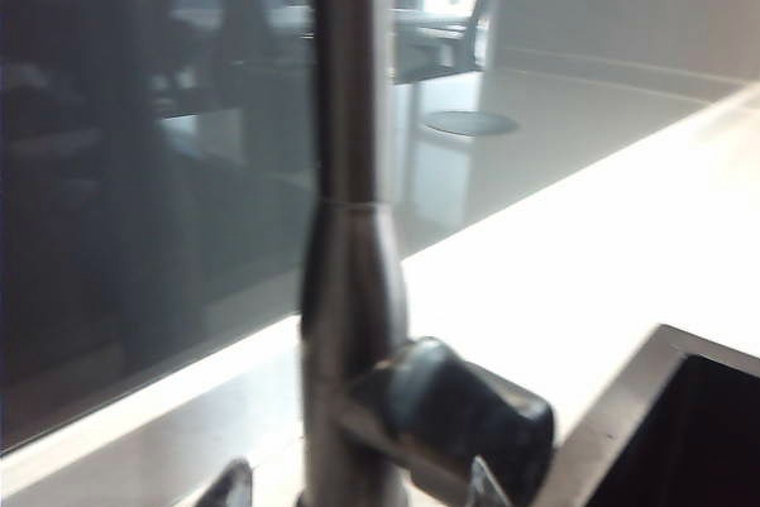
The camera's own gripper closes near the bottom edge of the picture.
How much more must the gripper move forward for its fingers to be level with the faucet seen at column 395, row 402?
2.8 inches
